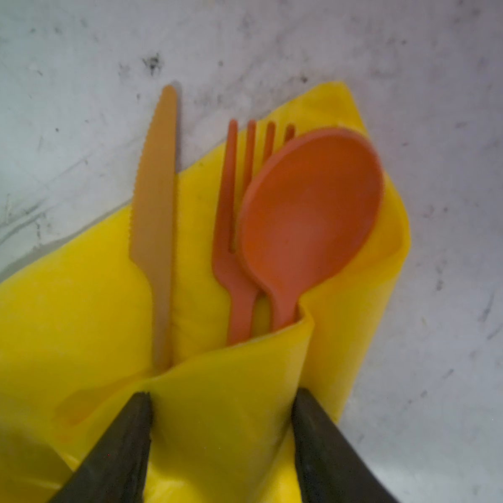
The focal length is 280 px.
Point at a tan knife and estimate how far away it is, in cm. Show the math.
Pixel: (153, 196)
Edge pixels: (130, 228), (173, 229)
Apparent size = √((173 − 130)² + (229 − 228)²) = 43 px
Real size ≈ 1.5 cm
Distance from the camera = focal length × real size ÷ apparent size = 280 × 1.5 ÷ 43 = 9.8 cm
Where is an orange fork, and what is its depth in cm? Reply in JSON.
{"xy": [242, 289], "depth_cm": 8.7}
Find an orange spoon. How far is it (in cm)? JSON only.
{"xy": [312, 198], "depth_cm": 7.7}
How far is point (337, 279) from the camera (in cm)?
8.1
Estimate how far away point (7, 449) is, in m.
0.102
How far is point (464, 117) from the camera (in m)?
0.081
